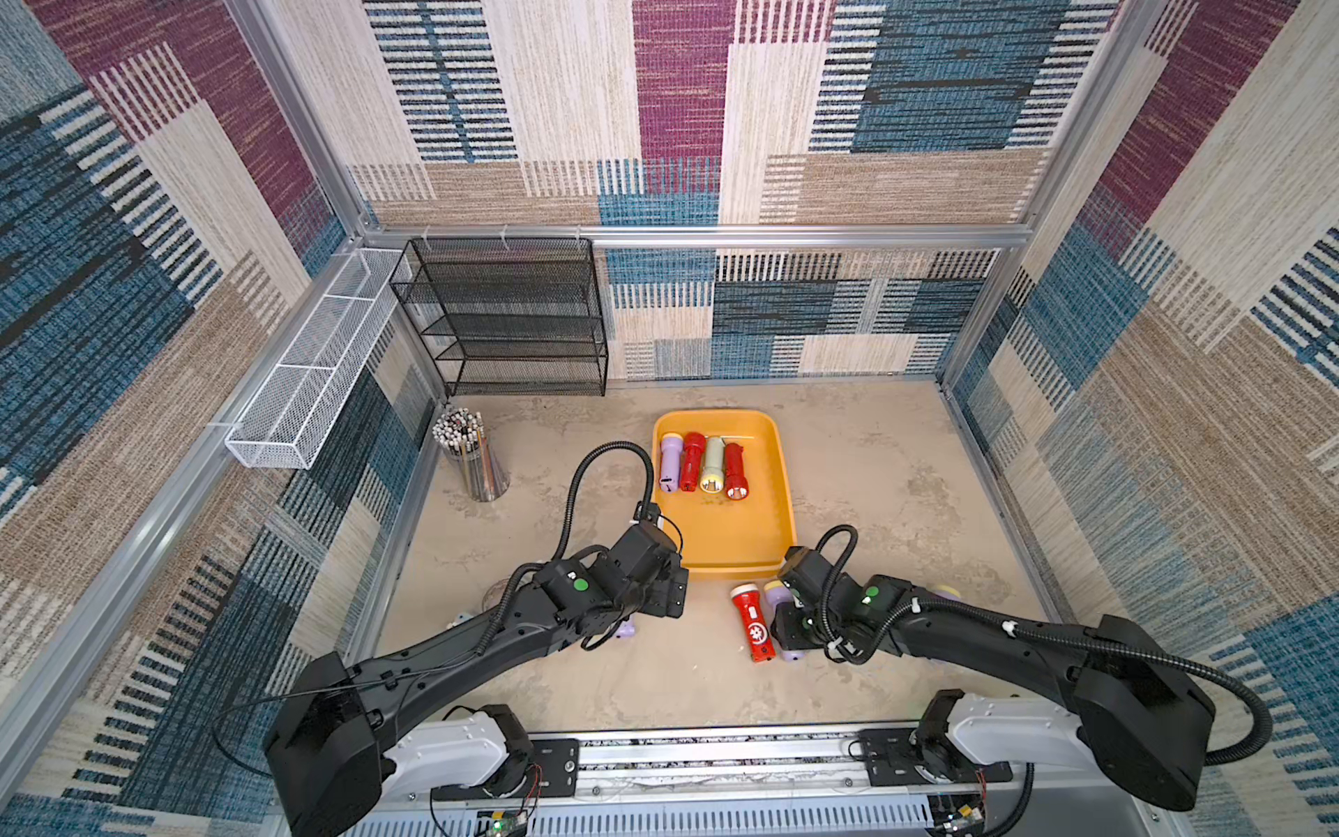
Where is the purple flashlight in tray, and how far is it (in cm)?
(671, 478), 101.6 cm
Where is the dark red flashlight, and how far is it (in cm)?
(694, 443), 106.7 cm
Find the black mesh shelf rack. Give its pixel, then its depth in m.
(500, 317), 1.114 m
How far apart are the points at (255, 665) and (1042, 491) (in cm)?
127.6
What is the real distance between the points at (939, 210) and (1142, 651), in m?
0.777
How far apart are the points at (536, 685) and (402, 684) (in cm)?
42.5
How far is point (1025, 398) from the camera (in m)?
1.000
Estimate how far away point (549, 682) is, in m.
0.828
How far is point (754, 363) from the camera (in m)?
1.242
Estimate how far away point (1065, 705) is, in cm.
46.9
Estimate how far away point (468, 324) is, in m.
1.129
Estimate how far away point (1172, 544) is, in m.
0.706
